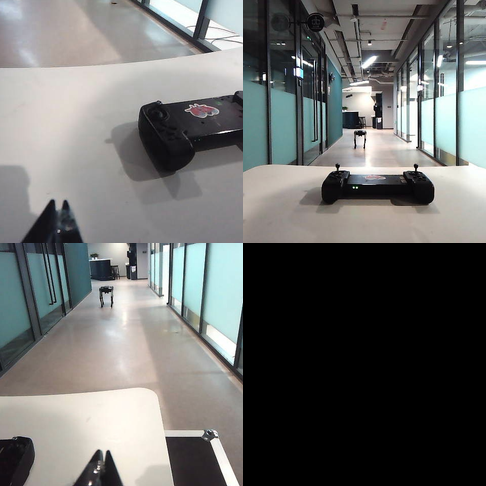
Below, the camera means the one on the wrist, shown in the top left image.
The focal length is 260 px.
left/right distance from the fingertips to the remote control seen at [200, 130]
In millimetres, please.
170 millimetres right
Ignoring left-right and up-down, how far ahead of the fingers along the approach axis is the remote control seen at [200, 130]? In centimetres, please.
24.2 centimetres
